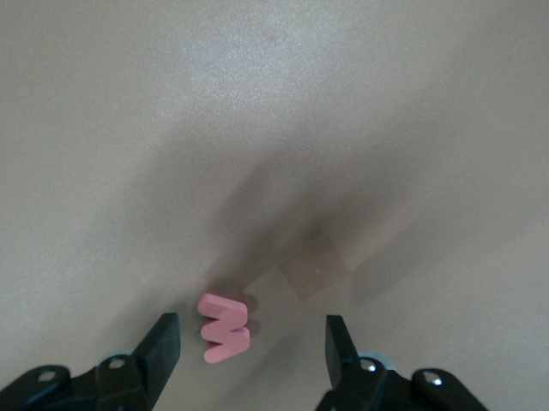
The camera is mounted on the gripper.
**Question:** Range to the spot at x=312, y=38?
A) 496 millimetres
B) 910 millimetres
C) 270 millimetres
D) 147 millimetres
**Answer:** D

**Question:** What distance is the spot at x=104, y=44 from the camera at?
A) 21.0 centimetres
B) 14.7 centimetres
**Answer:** B

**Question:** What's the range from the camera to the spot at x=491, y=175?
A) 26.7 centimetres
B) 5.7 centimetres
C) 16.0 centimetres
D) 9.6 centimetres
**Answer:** C

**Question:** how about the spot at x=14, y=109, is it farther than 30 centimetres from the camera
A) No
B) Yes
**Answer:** A

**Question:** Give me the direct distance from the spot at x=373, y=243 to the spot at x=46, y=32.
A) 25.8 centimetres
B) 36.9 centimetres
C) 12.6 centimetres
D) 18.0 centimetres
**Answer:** D

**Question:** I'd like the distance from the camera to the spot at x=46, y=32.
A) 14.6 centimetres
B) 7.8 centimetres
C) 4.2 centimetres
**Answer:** A

